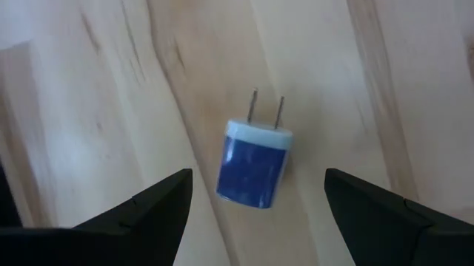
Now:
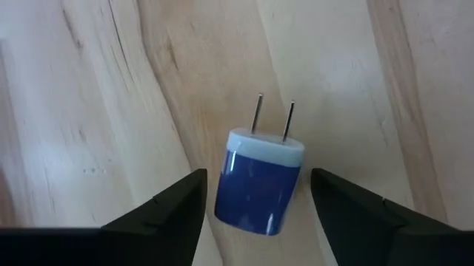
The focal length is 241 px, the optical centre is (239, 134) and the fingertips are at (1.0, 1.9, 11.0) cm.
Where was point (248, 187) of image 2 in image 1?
[245, 167]
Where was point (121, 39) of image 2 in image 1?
[134, 42]
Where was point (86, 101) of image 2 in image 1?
[103, 96]
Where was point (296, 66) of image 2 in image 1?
[287, 65]
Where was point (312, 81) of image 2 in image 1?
[301, 79]
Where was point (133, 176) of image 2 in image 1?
[144, 163]
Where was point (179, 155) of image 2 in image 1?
[185, 144]
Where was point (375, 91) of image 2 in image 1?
[357, 89]
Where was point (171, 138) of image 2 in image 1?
[178, 128]
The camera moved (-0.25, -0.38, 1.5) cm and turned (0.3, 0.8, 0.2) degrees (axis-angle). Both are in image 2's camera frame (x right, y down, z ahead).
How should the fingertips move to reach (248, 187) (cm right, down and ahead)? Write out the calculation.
Same point in image 1: (245, 167)
Lens distortion: small
Without the rotation = (245, 167) rotated by (-0.3, -0.8, -0.2) degrees = (242, 168)
Parallax in y = 168 - 187 = -19 px
Pixels from centre = 168 - 134 = 34 px
Depth = (focal length * move down - pixels from centre * move ahead) / parallax = (241 * (-0.38) - 34 * 1.5) / (-19) = (-91.58 - 51) / (-19) = -142.58 / (-19) = 7.5 cm
Right of the camera = (x - centre x) * depth / focal length = (248 - 239) * 7.5 / 241 = 0.3 cm
Down from the camera = (y - centre y) * depth / focal length = (187 - 134) * 7.5 / 241 = 1.6 cm
Offset = (right, down, depth) - fingertips = (0.3, 1.6, 7.5) - (1.0, 1.9, 11.0) = (-0.7, -0.3, -3.5) cm
Is that point where the fingertips would close? maybe
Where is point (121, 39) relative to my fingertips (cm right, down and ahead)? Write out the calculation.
Same point in image 1: (134, 42)
Lens distortion: small
Without the rotation = (134, 42) rotated by (-0.3, -0.8, -0.2) degrees = (130, 43)
Parallax in x = 130 - 121 = 9 px, too small to triangulate
Estimated depth ~ 11.4 cm
Right of the camera = (x - centre x) * depth / focal length = (121 - 239) * 11.4 / 241 = -5.6 cm
Down from the camera = (y - centre y) * depth / focal length = (39 - 134) * 11.4 / 241 = -4.5 cm
Offset = (right, down, depth) - fingertips = (-5.6, -4.5, 11.4) - (1.0, 1.9, 11.0) = (-6.6, -6.4, 0.4) cm
Is that point where the fingertips would close? no
